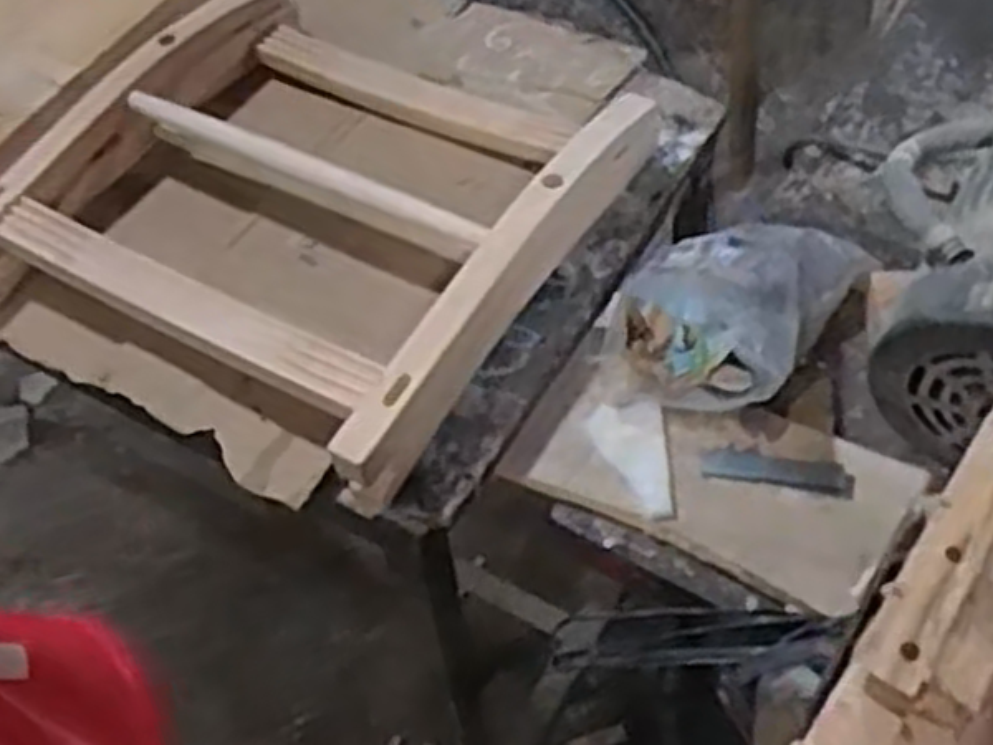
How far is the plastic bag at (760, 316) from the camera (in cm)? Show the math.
Opposite edges: (811, 227), (665, 406)
True span ≈ 19.4 cm
Apparent span = √((811 - 665)² + (406 - 227)²) = 231 px
Focal length ≈ 1210 px
Depth = focal length · true span / apparent span = 1210 · 19.4 / 231 = 101.6 cm
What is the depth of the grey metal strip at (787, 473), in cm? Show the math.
Opposite edges: (700, 458), (854, 482)
True span ≈ 12.4 cm
Apparent span = √((854 - 700)² + (482 - 458)²) = 156 px
Depth = focal length · true span / apparent span = 1210 · 12.4 / 156 = 96.2 cm
